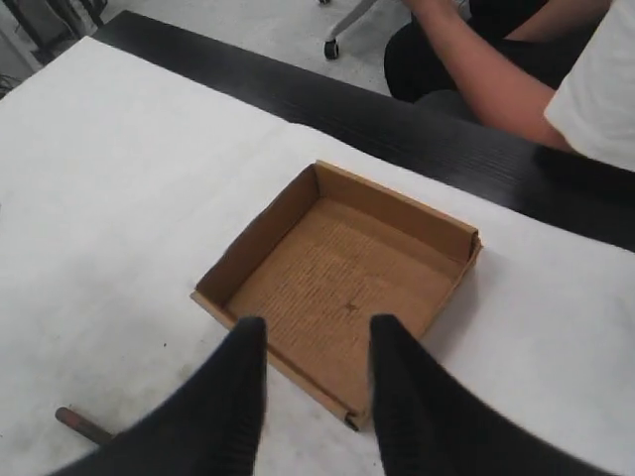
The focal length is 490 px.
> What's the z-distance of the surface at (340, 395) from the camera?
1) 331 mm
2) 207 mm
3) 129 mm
1
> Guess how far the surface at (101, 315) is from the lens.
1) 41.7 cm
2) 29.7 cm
1
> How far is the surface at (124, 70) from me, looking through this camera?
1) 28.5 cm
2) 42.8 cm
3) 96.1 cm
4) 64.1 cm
4
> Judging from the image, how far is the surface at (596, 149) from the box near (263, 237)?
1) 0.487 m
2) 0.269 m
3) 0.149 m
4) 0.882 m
2
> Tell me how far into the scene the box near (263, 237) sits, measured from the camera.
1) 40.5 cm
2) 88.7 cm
1
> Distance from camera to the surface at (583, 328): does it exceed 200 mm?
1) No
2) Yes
2
